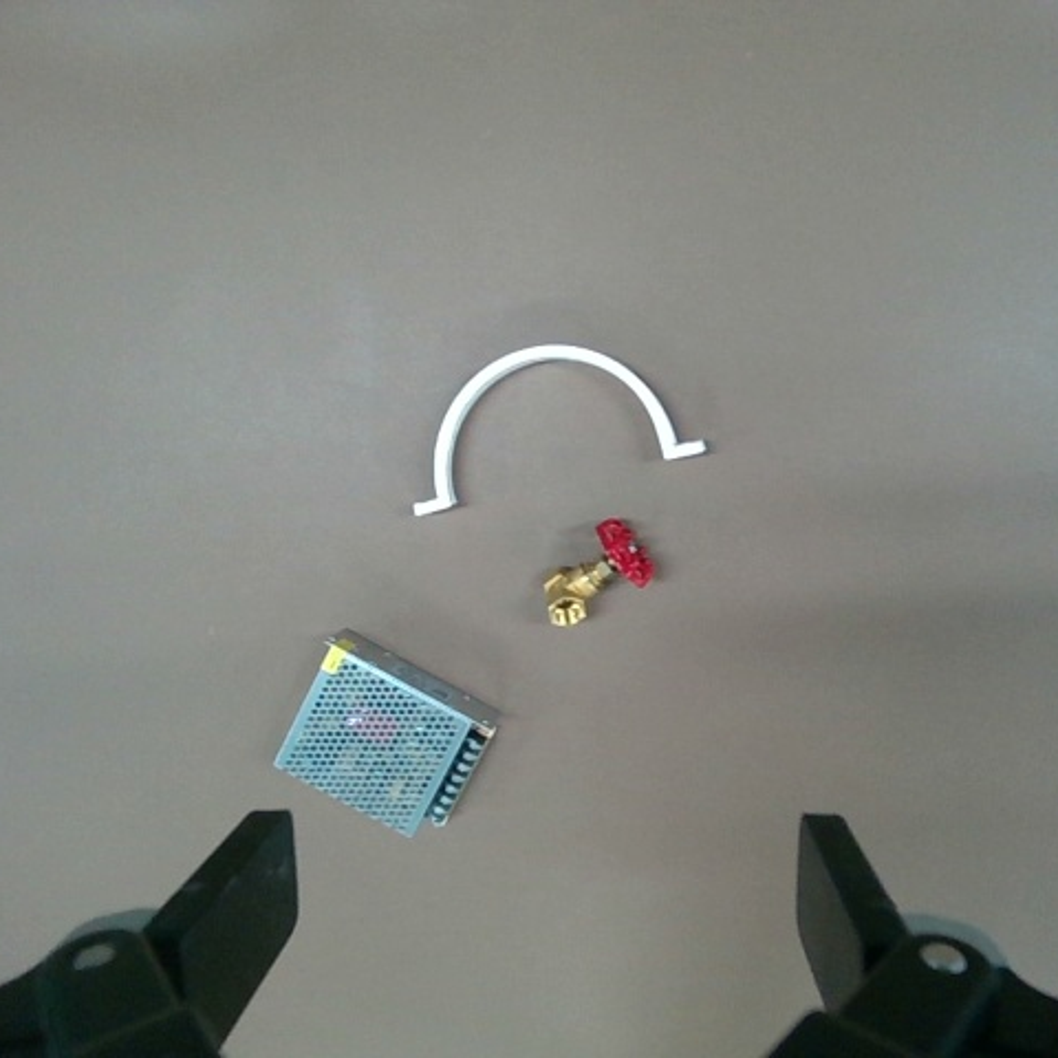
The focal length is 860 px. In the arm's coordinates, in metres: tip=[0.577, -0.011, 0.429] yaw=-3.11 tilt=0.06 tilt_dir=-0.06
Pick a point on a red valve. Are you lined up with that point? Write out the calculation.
Red valve: pixel (624, 552)
Where the gripper would land: (626, 575)
Offset right in the picture ≈ 0.002 m
Offset up in the picture ≈ 0.021 m
Picture right, in the arm's axes = (cos(yaw), sin(yaw)) = (cos(-3.11), sin(-3.11)) = (-1.000, -0.032)
Picture up, in the arm's axes = (-sin(yaw), cos(yaw)) = (0.032, -1.000)
Move = offset right × picture right + offset up × picture up = 0.002 × (-1.000, -0.032) + 0.021 × (0.032, -1.000) = (-0.001, -0.021) m
Goal = tip + move = (0.577, -0.011) + (-0.001, -0.021) = (0.576, -0.032) m
Distance to move = √((-0.001)² + (-0.021)²) = 0.021 m
Lined up (within 0.02 m)? 0.021 ≥ 0.02, so no
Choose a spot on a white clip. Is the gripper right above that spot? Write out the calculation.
White clip: pixel (541, 353)
Where the gripper would land: (626, 575)
Offset right in the picture ≈ -0.053 m
Offset up in the picture ≈ 0.152 m
Picture right, in the arm's axes = (cos(yaw), sin(yaw)) = (cos(-3.11), sin(-3.11)) = (-1.000, -0.032)
Picture up, in the arm's axes = (-sin(yaw), cos(yaw)) = (0.032, -1.000)
Move = offset right × picture right + offset up × picture up = -0.053 × (-1.000, -0.032) + 0.152 × (0.032, -1.000) = (0.058, -0.150) m
Goal = tip + move = (0.577, -0.011) + (0.058, -0.150) = (0.635, -0.161) m
Distance to move = √(0.058² + (-0.150)²) = 0.161 m
Lined up (within 0.02 m)? 0.161 ≥ 0.02, so no
